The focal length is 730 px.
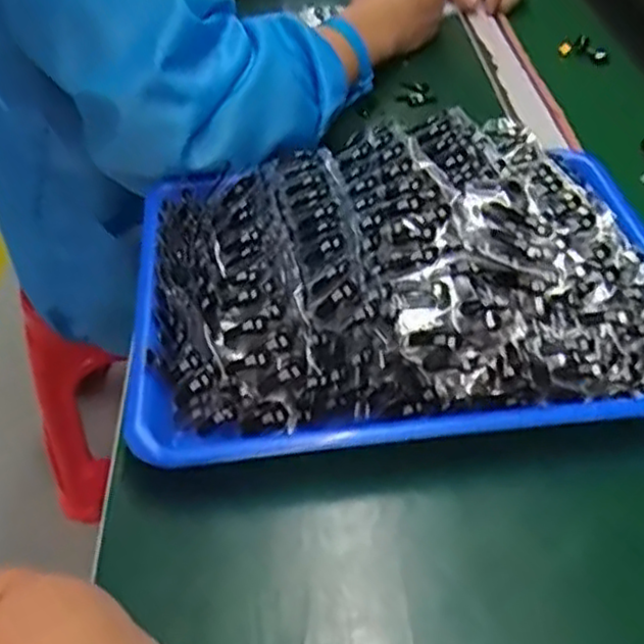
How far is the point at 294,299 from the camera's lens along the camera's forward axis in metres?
0.407

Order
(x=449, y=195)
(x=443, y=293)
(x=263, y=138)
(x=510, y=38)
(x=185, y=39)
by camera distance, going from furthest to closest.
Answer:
(x=510, y=38), (x=263, y=138), (x=185, y=39), (x=449, y=195), (x=443, y=293)

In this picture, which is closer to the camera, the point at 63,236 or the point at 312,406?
the point at 312,406

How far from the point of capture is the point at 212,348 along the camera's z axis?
0.402 metres

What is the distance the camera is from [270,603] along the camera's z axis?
34.0 centimetres

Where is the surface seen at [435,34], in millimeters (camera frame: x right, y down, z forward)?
(114, -290, 727)

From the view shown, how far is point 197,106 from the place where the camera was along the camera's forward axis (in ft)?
1.625

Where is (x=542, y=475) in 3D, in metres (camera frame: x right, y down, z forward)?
(0.115, 0.080, 0.380)

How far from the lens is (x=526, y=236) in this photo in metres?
0.377

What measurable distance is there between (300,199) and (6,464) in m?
1.346

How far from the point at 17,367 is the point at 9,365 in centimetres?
2.5

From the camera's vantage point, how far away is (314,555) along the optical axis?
1.171 ft

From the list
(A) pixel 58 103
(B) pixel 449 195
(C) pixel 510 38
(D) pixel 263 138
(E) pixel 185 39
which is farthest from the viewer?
(C) pixel 510 38

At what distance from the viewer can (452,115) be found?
0.480 meters

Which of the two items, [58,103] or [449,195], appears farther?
[58,103]

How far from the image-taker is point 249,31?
1.772ft

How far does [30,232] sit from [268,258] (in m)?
0.478

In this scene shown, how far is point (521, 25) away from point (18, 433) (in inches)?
50.65

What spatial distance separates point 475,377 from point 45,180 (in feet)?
1.700

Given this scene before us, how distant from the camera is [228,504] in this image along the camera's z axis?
1.214 ft

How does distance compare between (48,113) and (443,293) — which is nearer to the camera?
(443,293)

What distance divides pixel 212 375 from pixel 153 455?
5.8 centimetres

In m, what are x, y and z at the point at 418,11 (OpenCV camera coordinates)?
(0.093, -0.297, 0.690)
